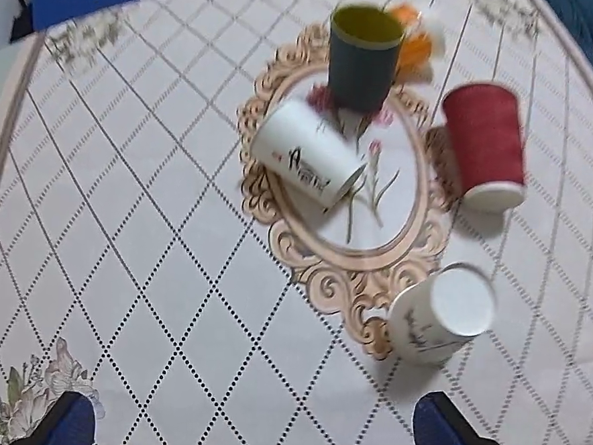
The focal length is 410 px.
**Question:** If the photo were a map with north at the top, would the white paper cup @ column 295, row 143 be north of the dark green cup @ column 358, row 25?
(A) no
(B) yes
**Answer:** (A) no

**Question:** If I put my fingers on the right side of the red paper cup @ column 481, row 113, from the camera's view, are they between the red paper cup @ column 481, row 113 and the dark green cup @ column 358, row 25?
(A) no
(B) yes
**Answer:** (A) no

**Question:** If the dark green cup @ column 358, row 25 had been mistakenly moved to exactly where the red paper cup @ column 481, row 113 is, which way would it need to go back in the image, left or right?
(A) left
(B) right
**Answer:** (A) left

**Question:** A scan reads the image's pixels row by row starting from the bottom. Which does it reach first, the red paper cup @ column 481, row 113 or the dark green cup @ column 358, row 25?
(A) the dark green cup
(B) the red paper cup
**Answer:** (B) the red paper cup

